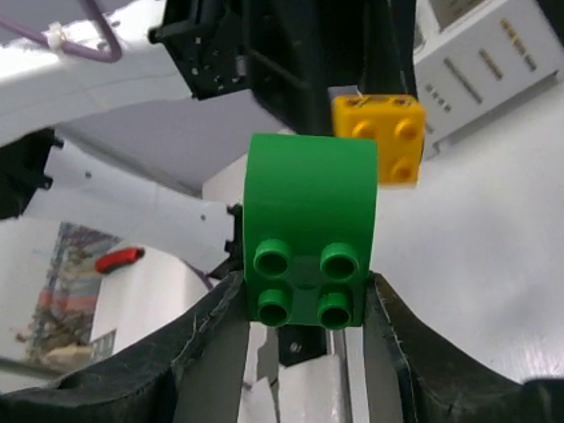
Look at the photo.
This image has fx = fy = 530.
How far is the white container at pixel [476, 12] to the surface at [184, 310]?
approx 619mm
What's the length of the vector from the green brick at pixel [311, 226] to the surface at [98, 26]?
The distance is about 291mm.
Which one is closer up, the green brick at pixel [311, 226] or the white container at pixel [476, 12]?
Should be the green brick.
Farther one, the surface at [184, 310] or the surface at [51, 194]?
The more distant is the surface at [184, 310].
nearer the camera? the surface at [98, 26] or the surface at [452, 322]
Closer: the surface at [98, 26]
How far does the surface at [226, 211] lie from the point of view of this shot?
Depth: 577mm.
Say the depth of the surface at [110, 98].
Looks like 385mm.
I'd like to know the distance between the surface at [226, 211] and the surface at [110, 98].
Somewhere around 217mm.
